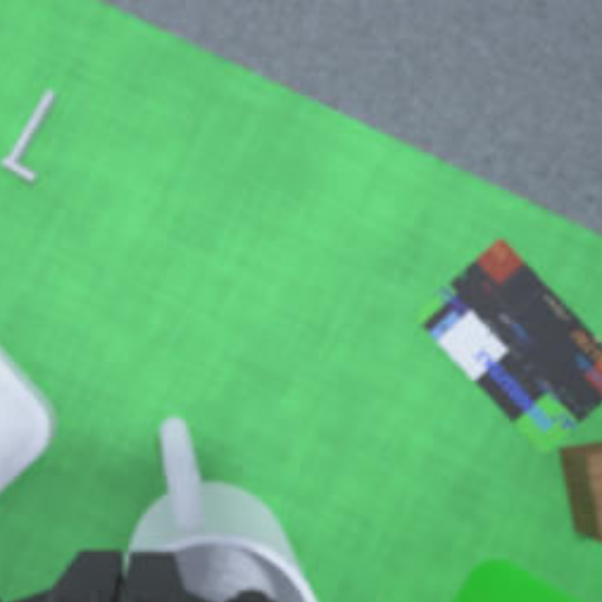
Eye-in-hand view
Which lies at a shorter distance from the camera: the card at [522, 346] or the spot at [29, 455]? The spot at [29, 455].
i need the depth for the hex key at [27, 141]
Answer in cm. 28.4 cm.
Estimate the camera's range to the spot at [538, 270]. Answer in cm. 32.5 cm.
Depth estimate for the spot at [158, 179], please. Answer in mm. 298 mm.
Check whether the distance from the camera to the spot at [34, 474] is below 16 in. Yes.
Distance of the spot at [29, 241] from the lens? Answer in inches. 11.3 in.
